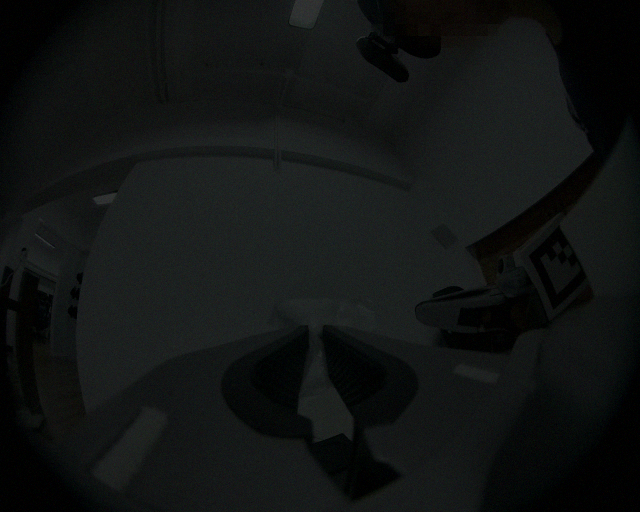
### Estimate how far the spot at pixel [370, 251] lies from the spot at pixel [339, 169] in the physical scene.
67.8cm

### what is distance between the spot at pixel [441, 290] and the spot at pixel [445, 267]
35.2cm

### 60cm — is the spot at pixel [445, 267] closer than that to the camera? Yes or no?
no

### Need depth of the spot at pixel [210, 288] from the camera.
47.5cm

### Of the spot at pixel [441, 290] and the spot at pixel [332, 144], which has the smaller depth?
the spot at pixel [441, 290]

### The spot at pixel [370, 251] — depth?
79.6cm

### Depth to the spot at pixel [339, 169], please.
103.5cm

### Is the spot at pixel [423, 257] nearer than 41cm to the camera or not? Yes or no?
no

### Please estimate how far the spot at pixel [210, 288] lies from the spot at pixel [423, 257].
124.5cm

